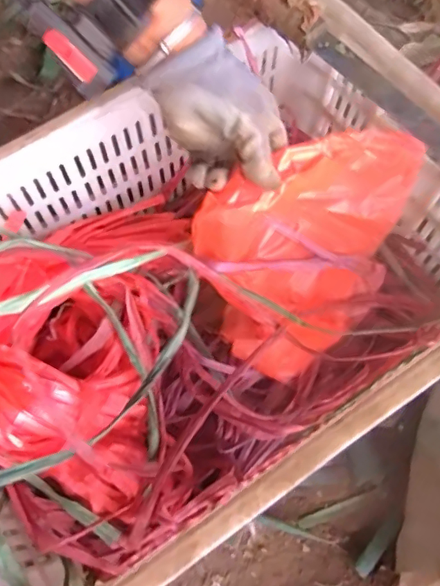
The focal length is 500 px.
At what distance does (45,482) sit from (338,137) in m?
0.388

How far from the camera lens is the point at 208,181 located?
405mm

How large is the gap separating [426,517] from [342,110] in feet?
1.485

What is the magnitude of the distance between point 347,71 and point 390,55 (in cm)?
5.5

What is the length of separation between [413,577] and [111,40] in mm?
571

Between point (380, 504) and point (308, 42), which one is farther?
point (380, 504)

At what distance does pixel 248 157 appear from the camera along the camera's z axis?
0.390 meters

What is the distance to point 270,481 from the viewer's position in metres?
0.320

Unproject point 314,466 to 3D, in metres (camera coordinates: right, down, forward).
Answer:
(0.061, 0.112, 0.320)

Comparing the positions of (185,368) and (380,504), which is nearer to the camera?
(185,368)

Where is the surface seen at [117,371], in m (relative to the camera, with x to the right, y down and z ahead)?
(-0.096, 0.074, 0.458)

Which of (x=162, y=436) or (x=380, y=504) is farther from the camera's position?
(x=380, y=504)

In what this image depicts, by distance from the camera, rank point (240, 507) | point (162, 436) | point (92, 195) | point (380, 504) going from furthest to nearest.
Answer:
1. point (380, 504)
2. point (92, 195)
3. point (162, 436)
4. point (240, 507)

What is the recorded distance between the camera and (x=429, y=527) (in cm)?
52.8

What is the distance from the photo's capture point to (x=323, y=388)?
52.4cm

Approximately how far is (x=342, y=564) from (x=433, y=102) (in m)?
0.495

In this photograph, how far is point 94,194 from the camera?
0.514 meters

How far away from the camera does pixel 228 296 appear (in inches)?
17.91

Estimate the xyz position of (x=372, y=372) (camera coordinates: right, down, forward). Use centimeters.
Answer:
(15.7, 8.3, 51.9)

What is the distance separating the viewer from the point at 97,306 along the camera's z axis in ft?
1.588

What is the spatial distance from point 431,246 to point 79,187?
37.3 centimetres

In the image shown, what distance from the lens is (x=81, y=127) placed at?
44.1 cm

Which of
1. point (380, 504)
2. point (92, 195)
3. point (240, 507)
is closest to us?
point (240, 507)
